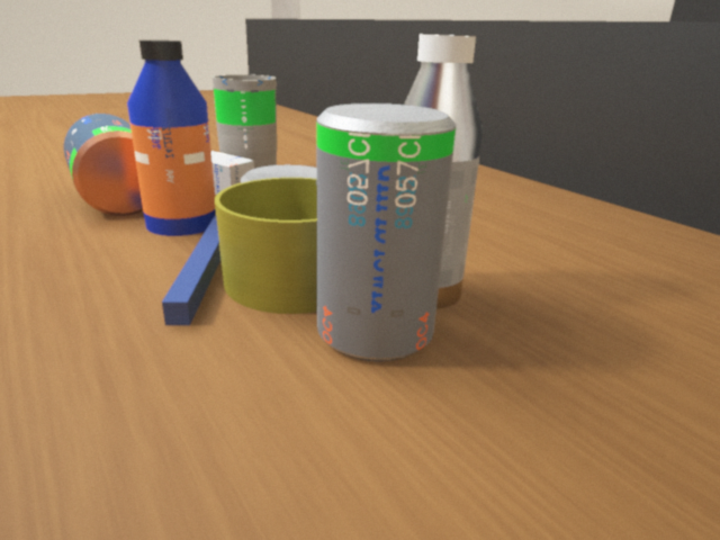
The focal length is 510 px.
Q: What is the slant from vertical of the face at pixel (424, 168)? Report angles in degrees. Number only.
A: 0
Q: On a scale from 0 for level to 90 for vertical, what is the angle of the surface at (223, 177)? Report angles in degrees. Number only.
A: 90
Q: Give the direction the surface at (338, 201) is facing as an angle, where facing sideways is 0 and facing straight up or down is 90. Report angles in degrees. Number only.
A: 0
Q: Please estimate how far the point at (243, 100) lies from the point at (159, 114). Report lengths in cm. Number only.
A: 16
